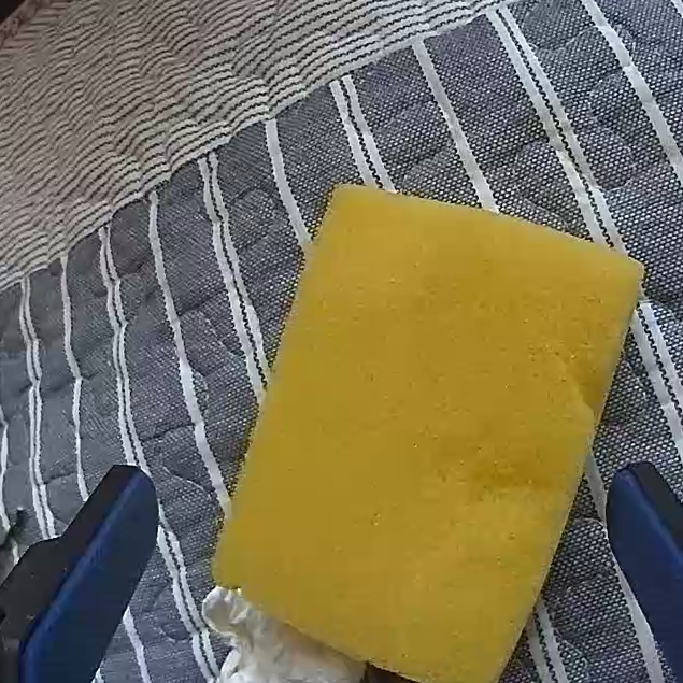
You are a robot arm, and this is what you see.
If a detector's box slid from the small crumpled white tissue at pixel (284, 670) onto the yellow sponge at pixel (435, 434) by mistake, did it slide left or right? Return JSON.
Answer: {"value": "right"}
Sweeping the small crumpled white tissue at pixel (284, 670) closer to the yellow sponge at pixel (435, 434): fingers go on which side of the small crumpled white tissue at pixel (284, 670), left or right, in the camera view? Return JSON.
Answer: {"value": "left"}
